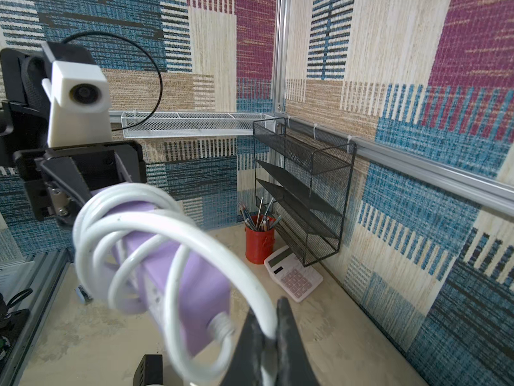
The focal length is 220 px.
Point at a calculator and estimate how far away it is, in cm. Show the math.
Position in the image: (298, 279)
Edge pixels: (272, 253), (311, 291)
Apparent span = sqrt((311 - 272)**2 + (291 - 253)**2) = 54 px
Physical span ~ 14.9 cm
Depth = focal length * physical span / apparent span = 220 * 14.9 / 54 = 60.7 cm
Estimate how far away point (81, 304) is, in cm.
53.9
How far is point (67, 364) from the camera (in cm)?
42.8
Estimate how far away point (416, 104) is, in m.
0.395
